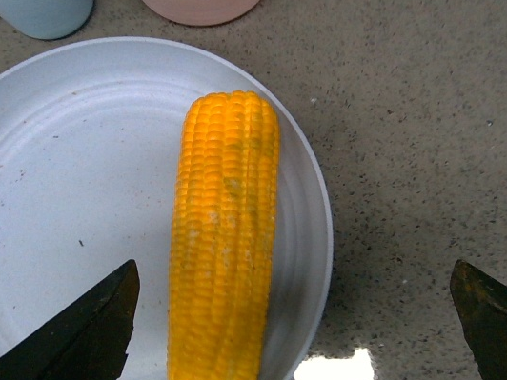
The side offset from the fingertips to the pink bowl at 190,1 works out to 4.7 cm to the left.
The fingertips would draw even with the pink bowl at 190,1 after a forward move of 16.6 cm.
The axial distance from the jaws to the corn at 223,222 is 6.1 cm.
Centering the tool tip on the corn at 223,222 calls for a sideways translation of 2.3 cm to the left.
In the wrist camera image, pointing straight at the pink bowl at 190,1 requires the gripper to move up.
